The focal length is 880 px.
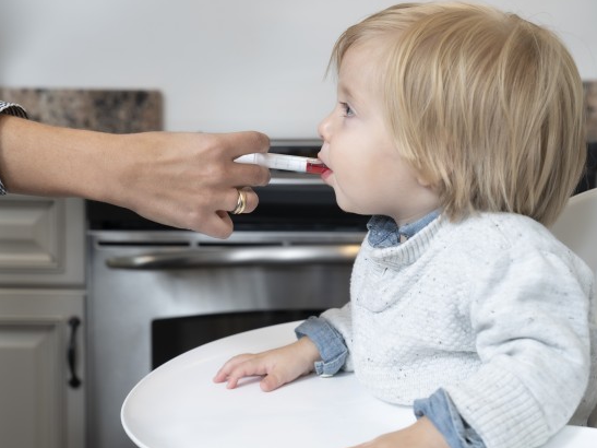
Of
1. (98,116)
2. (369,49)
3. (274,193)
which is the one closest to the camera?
(369,49)

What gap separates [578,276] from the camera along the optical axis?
34.2 inches

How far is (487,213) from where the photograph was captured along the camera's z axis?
34.7 inches

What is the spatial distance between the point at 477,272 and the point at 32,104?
1.79 m

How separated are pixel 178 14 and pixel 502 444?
1860mm

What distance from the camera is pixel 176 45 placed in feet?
7.70

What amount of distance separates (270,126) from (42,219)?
0.72 m

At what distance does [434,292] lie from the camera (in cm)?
88

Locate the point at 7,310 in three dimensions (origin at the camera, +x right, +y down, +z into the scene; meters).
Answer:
(-0.62, 0.18, 1.88)

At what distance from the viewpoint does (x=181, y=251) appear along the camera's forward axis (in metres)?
1.75

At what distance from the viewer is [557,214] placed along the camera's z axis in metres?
0.94

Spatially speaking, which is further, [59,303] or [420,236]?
[59,303]

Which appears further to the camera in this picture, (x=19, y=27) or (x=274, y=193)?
(x=19, y=27)

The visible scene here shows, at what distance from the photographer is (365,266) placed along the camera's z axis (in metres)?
1.01

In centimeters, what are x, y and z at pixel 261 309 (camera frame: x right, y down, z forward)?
(-8, 18, 180)

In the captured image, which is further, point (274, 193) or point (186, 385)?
point (274, 193)

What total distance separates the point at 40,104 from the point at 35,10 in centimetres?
25

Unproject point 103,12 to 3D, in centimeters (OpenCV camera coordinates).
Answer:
(-52, -56, 235)

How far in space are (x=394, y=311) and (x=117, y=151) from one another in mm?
410

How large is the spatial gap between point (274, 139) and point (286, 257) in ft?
2.05

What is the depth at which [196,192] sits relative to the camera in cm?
108

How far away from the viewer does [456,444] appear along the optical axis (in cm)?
71

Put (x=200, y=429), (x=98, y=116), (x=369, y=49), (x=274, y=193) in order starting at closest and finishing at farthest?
(x=200, y=429) → (x=369, y=49) → (x=274, y=193) → (x=98, y=116)
